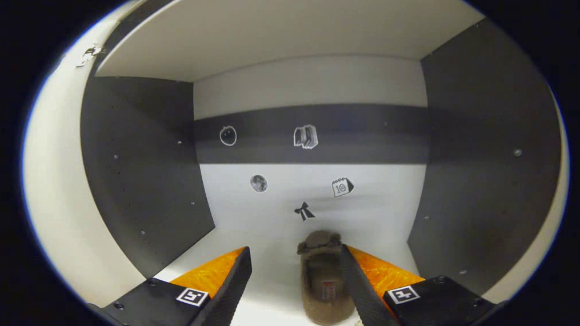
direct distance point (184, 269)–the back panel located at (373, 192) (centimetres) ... 42.6
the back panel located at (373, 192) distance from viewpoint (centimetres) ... 32.2
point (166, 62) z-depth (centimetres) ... 20.8
